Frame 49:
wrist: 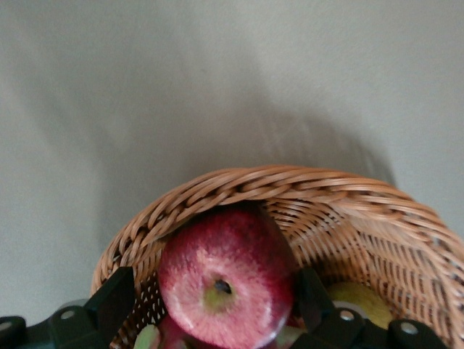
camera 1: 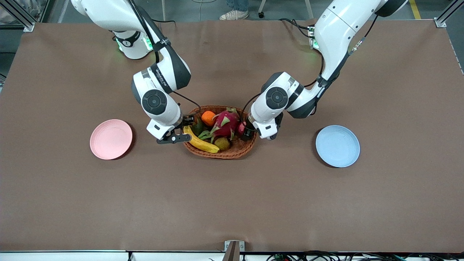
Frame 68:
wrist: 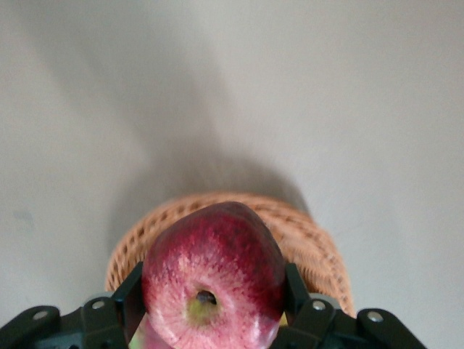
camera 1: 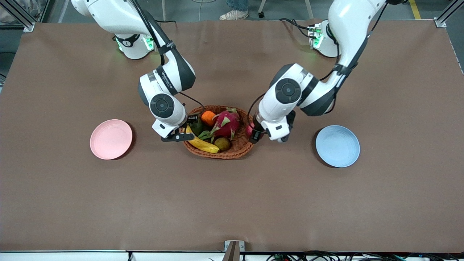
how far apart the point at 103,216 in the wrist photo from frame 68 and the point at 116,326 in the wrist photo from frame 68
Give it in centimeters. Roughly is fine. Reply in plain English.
The point at 116,326 in the wrist photo from frame 68 lies at a distance from the point at 103,216 in the wrist photo from frame 68 of about 25 cm.

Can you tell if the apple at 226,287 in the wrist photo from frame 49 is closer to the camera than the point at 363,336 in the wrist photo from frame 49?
no

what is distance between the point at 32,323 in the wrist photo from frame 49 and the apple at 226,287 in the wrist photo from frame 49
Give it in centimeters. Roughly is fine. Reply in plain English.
The estimated distance from the apple at 226,287 in the wrist photo from frame 49 to the point at 32,323 in the wrist photo from frame 49 is 24 cm.

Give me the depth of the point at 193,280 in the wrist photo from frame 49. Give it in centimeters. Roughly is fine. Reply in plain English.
Seen from the camera, the point at 193,280 in the wrist photo from frame 49 lies at a depth of 13 cm.

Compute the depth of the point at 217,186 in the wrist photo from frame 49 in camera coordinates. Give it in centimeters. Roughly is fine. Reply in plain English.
The range from the camera to the point at 217,186 in the wrist photo from frame 49 is 13 cm.

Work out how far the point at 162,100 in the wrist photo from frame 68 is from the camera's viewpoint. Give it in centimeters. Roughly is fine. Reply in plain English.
The distance between the lens and the point at 162,100 in the wrist photo from frame 68 is 28 cm.

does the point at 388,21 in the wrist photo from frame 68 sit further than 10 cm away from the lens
yes

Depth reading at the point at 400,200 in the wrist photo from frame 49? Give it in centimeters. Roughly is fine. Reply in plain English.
The image puts the point at 400,200 in the wrist photo from frame 49 at a depth of 13 cm.

